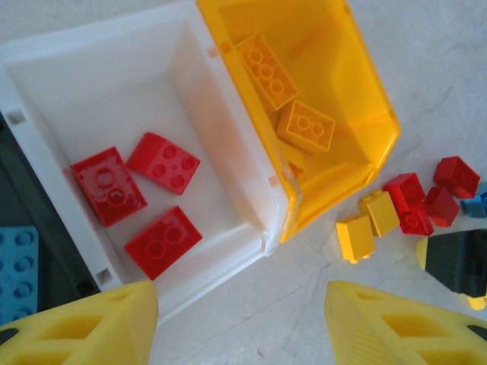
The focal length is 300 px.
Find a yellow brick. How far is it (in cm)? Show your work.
Position in the image: (377, 205)
Opposite edges: (370, 195), (390, 229)
Size in pixels = √((390 − 370)² + (229 − 195)²) = 39 px
True size ≈ 4.2 cm
Depth = focal length × true size / size in pixels = 300 × 4.2 / 39 = 32.3 cm
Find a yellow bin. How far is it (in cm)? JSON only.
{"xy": [312, 36], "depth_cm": 25.7}
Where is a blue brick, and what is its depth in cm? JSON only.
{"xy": [19, 241], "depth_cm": 18.7}
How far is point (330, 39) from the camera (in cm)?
24.7
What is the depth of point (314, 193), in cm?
25.1
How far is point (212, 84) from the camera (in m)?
0.190
